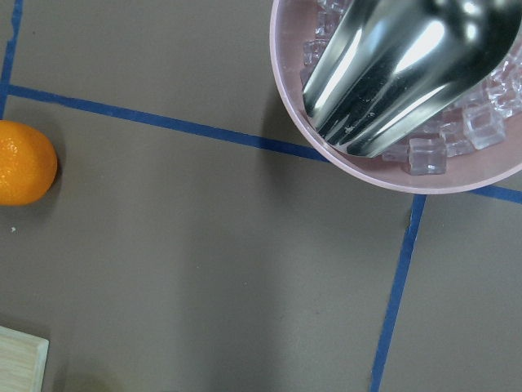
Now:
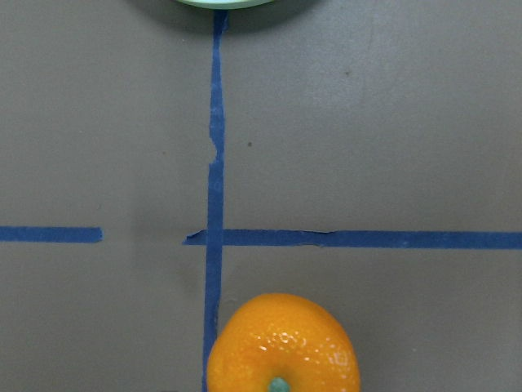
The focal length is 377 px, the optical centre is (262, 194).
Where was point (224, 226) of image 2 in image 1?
[10, 82]
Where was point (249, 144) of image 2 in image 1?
[34, 32]
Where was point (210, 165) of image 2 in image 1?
[8, 41]
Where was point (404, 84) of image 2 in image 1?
[133, 11]
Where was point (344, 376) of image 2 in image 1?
[24, 163]
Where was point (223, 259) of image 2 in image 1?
[6, 103]
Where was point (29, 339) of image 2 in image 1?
out of view
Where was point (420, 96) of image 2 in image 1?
[140, 21]
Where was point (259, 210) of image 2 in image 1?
[32, 76]
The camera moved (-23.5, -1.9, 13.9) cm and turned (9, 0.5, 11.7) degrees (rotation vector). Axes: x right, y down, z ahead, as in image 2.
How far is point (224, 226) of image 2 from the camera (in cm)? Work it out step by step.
In image 1: (10, 82)
Lens distortion: small
With the camera's turn undone = (10, 82) rotated by (-9, -0.5, -11.7) degrees = (0, 195)
Shift in x = 0 - 224 = -224 px
Pixels from centre = 0 - 262 = -262 px
Depth = (focal length * move right - pixels from centre * move ahead) / shift = (377 * (-23.5) - (-262) * 13.9) / (-224) = (-8859.5 - (-3641.8)) / (-224) = -5217.7 / (-224) = 23.3 cm
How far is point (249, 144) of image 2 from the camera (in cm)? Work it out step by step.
In image 1: (34, 32)
Lens distortion: small
With the camera's turn undone = (34, 32) rotated by (-9, -0.5, -11.7) degrees = (18, 144)
Shift in x = 18 - 249 = -231 px
Pixels from centre = 18 - 262 = -244 px
Depth = (focal length * move right - pixels from centre * move ahead) / shift = (377 * (-23.5) - (-244) * 13.9) / (-231) = (-8859.5 - (-3391.6)) / (-231) = -5467.9 / (-231) = 23.7 cm
